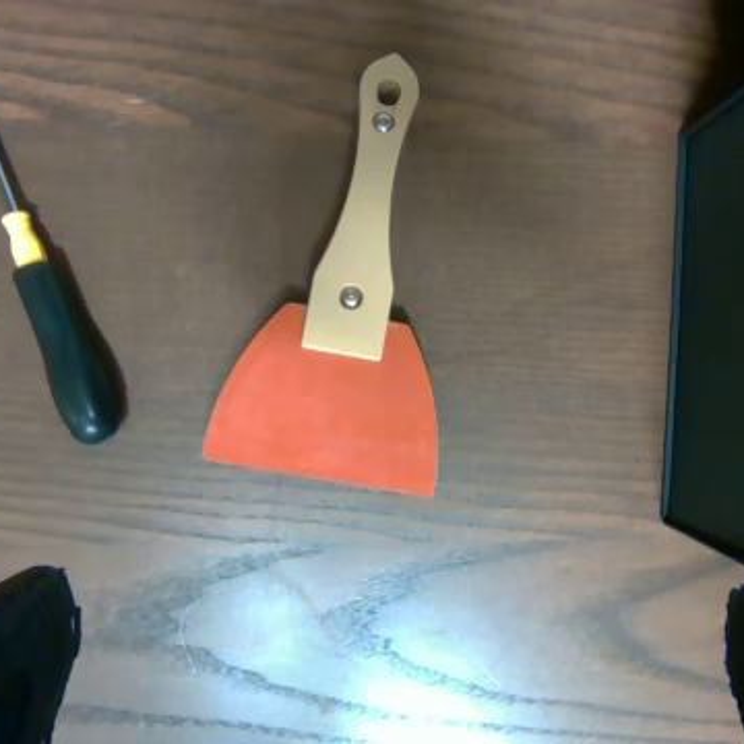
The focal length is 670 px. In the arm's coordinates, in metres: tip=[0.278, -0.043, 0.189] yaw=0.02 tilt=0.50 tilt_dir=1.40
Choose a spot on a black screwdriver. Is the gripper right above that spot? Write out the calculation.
Black screwdriver: at (77, 358)
Going straight down, the gripper lands at: (356, 468)
Offset right in the picture ≈ -0.112 m
Offset up in the picture ≈ 0.043 m
Picture right, in the arm's axes = (cos(yaw), sin(yaw)) = (cos(0.02), sin(0.02)) = (1.000, 0.020)
Picture up, in the arm's axes = (-sin(yaw), cos(yaw)) = (-0.020, 1.000)
Move = offset right × picture right + offset up × picture up = -0.112 × (1.000, 0.020) + 0.043 × (-0.020, 1.000) = (-0.113, 0.041) m
Target = tip + move = (0.278, -0.043) + (-0.113, 0.041) = (0.165, -0.002) m
Length of the move = √((-0.113)² + 0.041²) = 0.120 m
Lined up (within 0.02 m)? 0.120 ≥ 0.02, so no
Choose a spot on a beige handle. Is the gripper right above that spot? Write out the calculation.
Beige handle: at (352, 277)
Going straight down, the gripper lands at: (356, 468)
Offset right in the picture ≈ -0.003 m
Offset up in the picture ≈ 0.079 m
Picture right, in the arm's axes = (cos(yaw), sin(yaw)) = (cos(0.02), sin(0.02)) = (1.000, 0.020)
Picture up, in the arm's axes = (-sin(yaw), cos(yaw)) = (-0.020, 1.000)
Move = offset right × picture right + offset up × picture up = -0.003 × (1.000, 0.020) + 0.079 × (-0.020, 1.000) = (-0.005, 0.079) m
Target = tip + move = (0.278, -0.043) + (-0.005, 0.079) = (0.273, 0.036) m
Length of the move = √((-0.005)² + 0.079²) = 0.079 m
Lined up (within 0.02 m)? 0.079 ≥ 0.02, so no
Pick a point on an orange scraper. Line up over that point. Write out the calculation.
Orange scraper: at (325, 414)
Going straight down, the gripper lands at: (356, 468)
Offset right in the picture ≈ -0.014 m
Offset up in the picture ≈ 0.022 m
Picture right, in the arm's axes = (cos(yaw), sin(yaw)) = (cos(0.02), sin(0.02)) = (1.000, 0.020)
Picture up, in the arm's axes = (-sin(yaw), cos(yaw)) = (-0.020, 1.000)
Move = offset right × picture right + offset up × picture up = -0.014 × (1.000, 0.020) + 0.022 × (-0.020, 1.000) = (-0.014, 0.022) m
Target = tip + move = (0.278, -0.043) + (-0.014, 0.022) = (0.264, -0.021) m
Length of the move = √((-0.014)² + 0.022²) = 0.026 m
Lined up before the move (within 0.02 m)? 0.026 ≥ 0.02, so no
